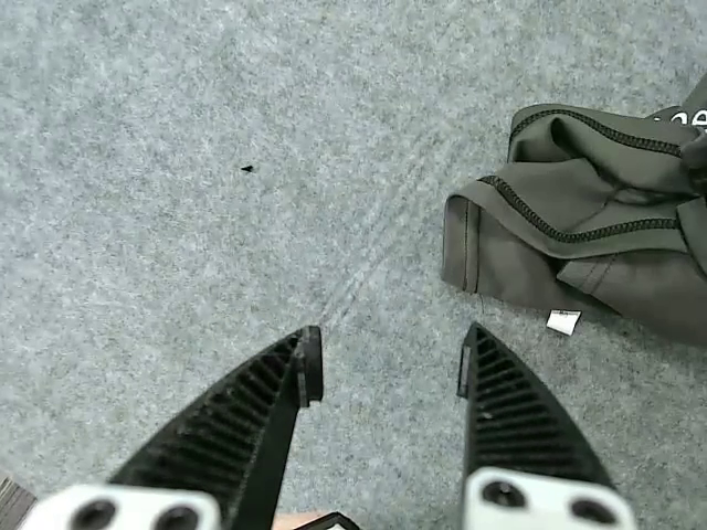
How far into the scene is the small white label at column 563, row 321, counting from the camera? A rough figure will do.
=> 266 mm
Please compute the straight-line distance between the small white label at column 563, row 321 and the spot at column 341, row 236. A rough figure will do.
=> 126 mm
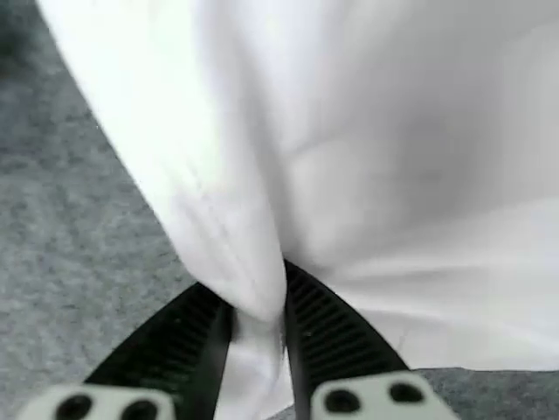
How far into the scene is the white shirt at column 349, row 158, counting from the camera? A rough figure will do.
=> 100 mm
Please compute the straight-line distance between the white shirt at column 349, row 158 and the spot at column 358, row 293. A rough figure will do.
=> 45 mm
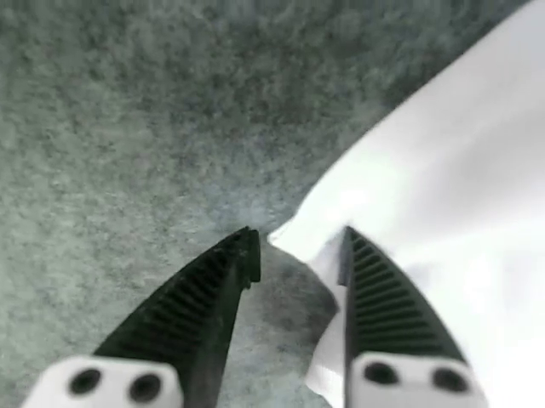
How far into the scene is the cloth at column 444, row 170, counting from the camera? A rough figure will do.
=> 104 mm
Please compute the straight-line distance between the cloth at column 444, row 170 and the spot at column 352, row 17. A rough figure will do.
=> 46 mm
